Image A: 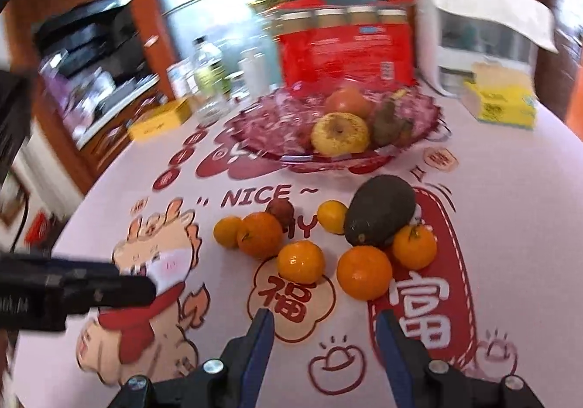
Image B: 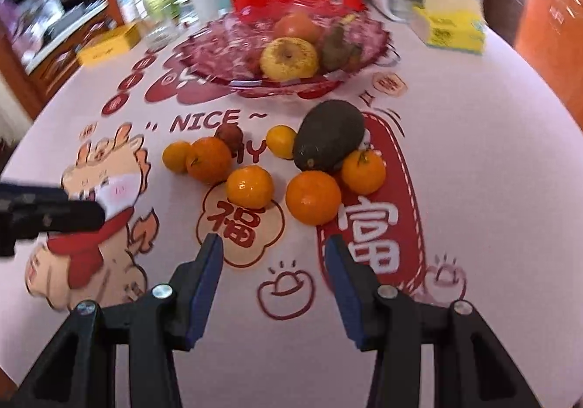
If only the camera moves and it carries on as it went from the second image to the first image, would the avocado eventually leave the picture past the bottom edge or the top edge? the bottom edge
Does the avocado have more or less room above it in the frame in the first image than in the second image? more
